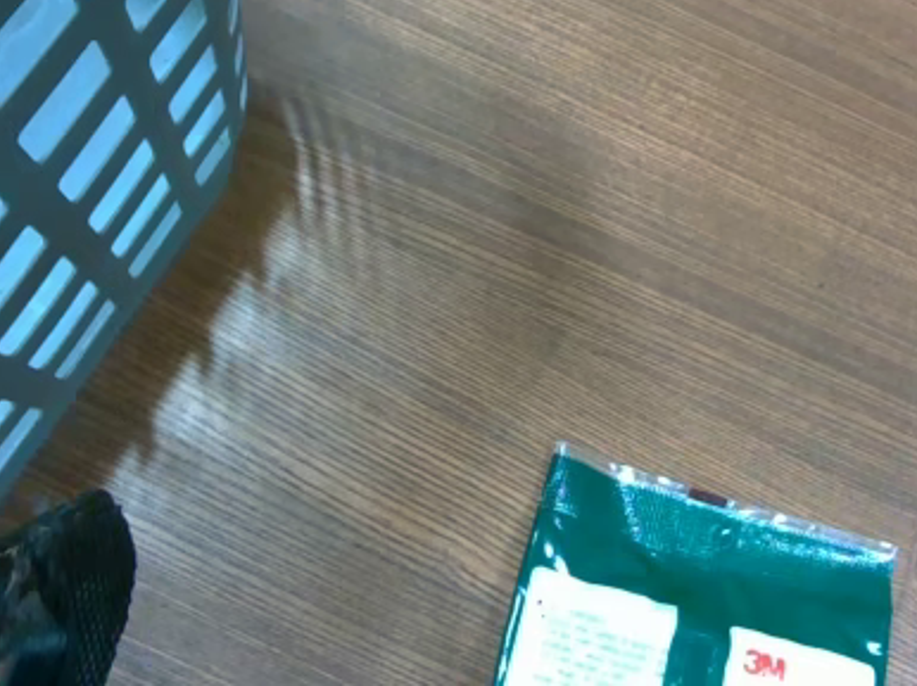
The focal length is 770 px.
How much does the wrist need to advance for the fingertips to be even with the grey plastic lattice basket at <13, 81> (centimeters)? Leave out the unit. 7.3
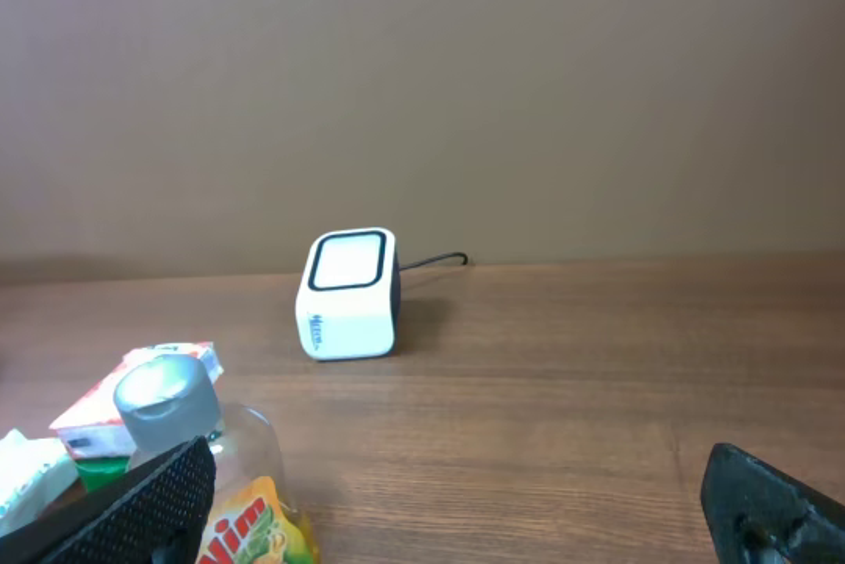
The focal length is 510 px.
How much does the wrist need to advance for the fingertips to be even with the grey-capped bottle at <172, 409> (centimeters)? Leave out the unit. 6.7
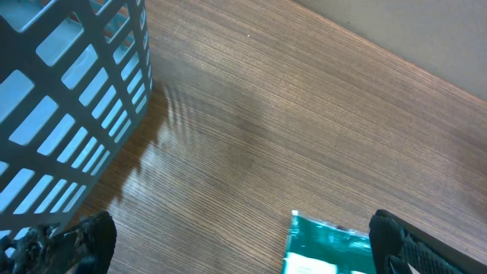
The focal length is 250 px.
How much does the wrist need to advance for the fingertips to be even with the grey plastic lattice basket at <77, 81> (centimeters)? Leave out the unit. 7.4
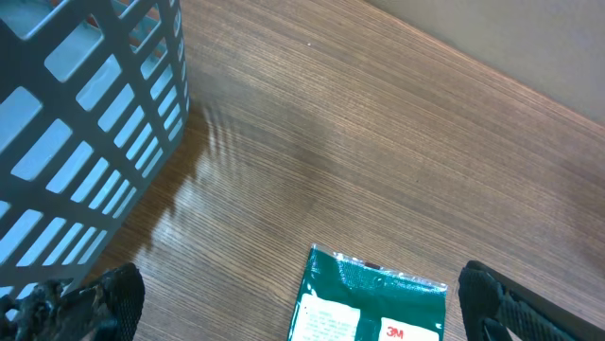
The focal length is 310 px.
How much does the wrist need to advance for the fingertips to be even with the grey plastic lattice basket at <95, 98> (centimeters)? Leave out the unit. 7.4
